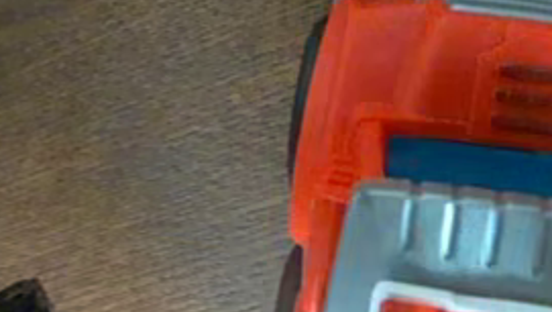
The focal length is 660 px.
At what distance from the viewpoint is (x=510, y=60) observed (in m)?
0.077

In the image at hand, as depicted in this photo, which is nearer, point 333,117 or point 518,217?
point 518,217

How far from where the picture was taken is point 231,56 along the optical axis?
0.130m

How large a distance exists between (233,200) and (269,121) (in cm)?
2.0

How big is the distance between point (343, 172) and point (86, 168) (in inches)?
3.29

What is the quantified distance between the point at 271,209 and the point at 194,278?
0.98 inches

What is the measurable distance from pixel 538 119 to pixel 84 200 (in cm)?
10.4

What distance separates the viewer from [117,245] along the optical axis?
0.152 meters

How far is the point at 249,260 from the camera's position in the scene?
146mm

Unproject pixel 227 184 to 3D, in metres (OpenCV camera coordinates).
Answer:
(-0.010, 0.006, 0.140)

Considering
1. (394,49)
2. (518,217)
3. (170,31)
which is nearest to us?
(518,217)

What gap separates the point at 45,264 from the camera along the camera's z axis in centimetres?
15.8

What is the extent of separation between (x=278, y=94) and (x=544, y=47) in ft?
0.208

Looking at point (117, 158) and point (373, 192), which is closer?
point (373, 192)

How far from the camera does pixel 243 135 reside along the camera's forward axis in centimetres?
13.6

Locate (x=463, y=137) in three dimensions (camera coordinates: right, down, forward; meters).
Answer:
(0.022, -0.002, 0.077)

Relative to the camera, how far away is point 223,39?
0.424 ft

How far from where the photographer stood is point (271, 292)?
147mm

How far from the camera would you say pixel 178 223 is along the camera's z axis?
0.146 m

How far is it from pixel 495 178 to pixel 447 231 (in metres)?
0.012

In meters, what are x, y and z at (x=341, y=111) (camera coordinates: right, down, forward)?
(0.008, -0.006, 0.084)

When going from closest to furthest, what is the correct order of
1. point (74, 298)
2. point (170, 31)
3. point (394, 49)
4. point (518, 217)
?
point (518, 217) → point (394, 49) → point (170, 31) → point (74, 298)

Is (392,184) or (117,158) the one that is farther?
(117,158)
